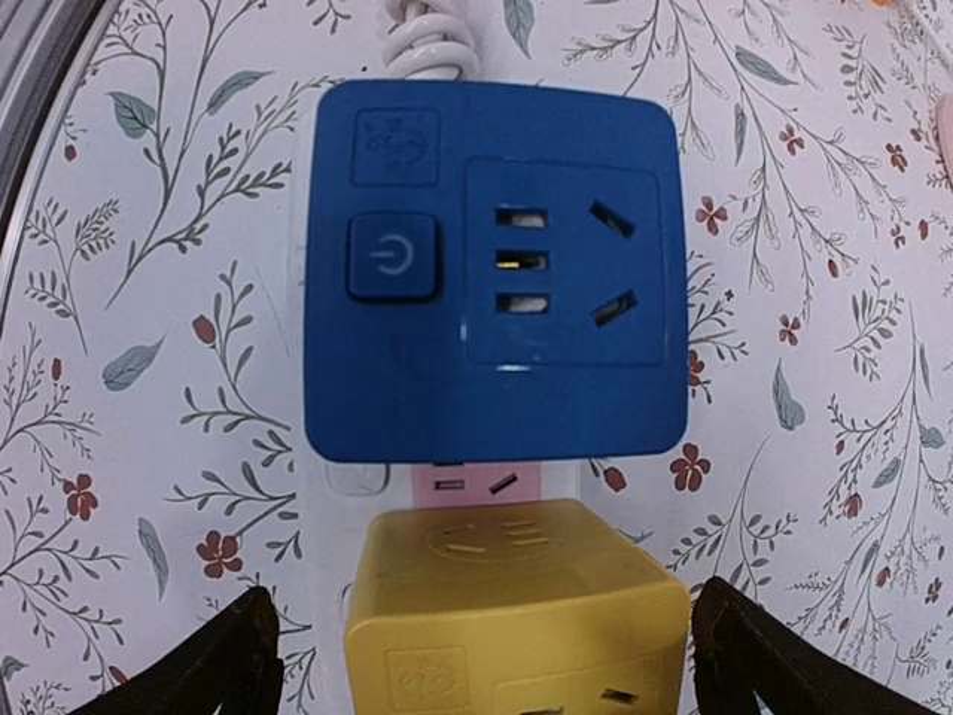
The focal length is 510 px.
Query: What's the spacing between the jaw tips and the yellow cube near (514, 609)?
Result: The fingertips are 2.6 centimeters from the yellow cube near (514, 609).
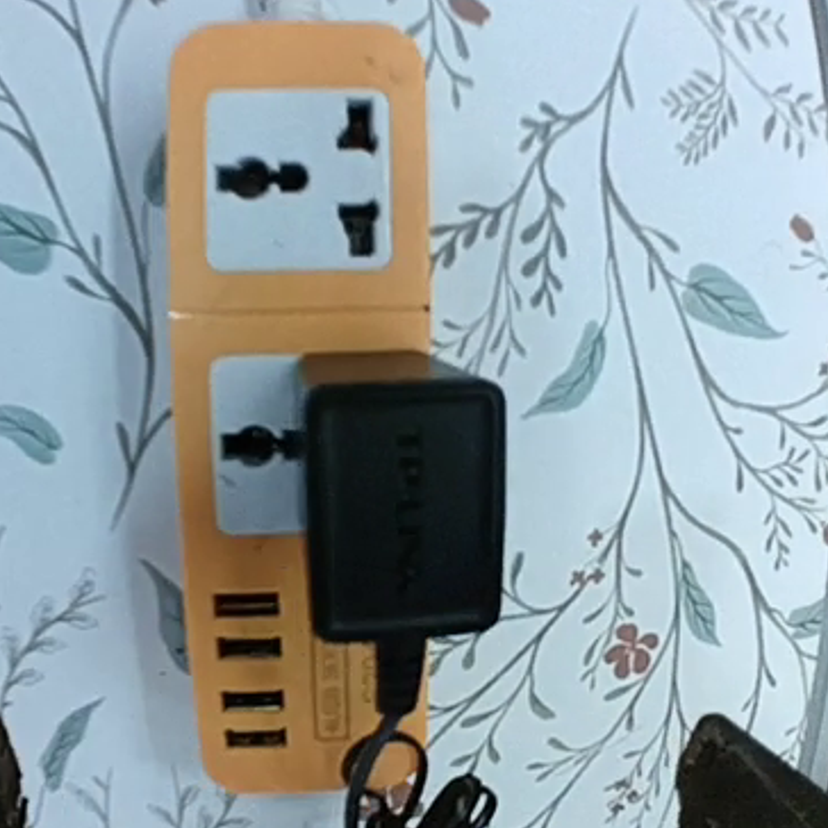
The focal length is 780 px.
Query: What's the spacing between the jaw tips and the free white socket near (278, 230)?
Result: The fingertips are 9.2 centimeters from the free white socket near (278, 230).
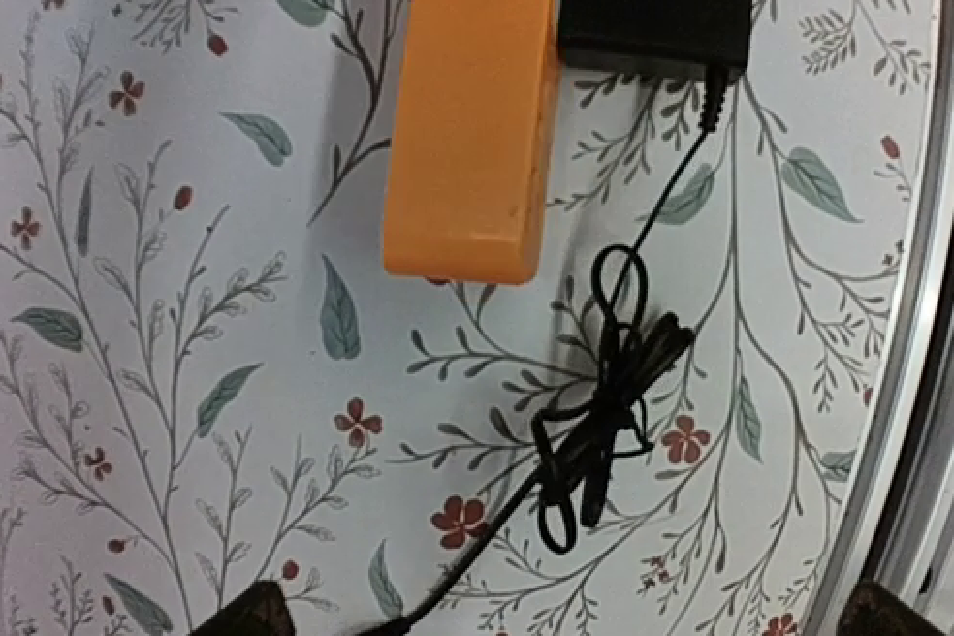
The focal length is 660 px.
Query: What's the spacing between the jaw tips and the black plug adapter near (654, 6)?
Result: The fingertips are 13.9 centimeters from the black plug adapter near (654, 6).
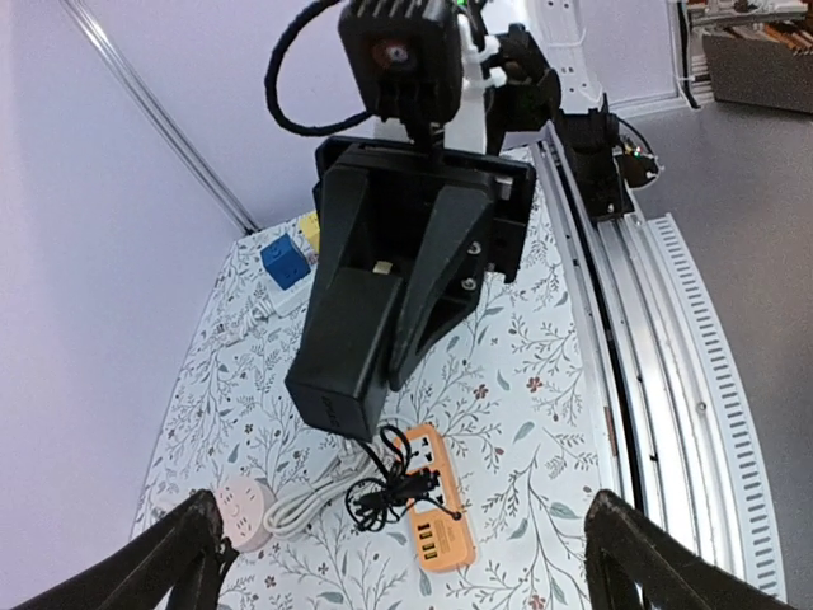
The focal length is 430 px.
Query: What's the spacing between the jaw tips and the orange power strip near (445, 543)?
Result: The fingertips are 33.2 centimeters from the orange power strip near (445, 543).
